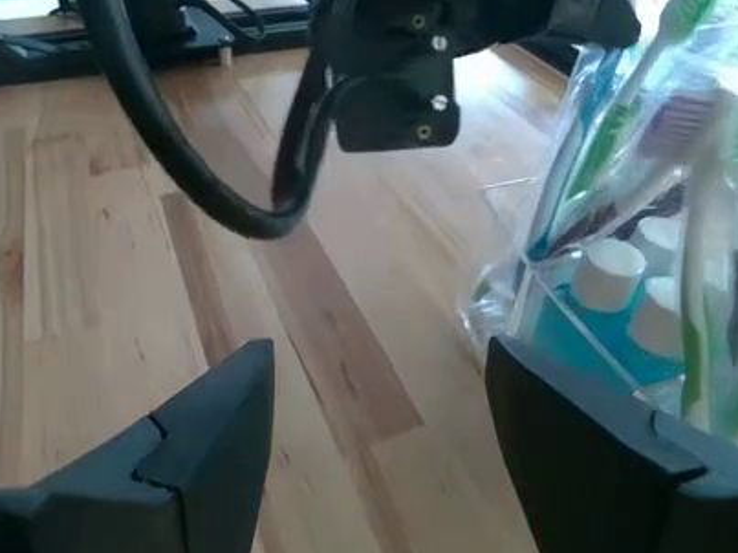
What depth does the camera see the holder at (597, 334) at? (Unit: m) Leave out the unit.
0.24
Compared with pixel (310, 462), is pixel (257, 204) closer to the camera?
Nope
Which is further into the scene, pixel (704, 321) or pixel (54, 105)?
pixel (54, 105)
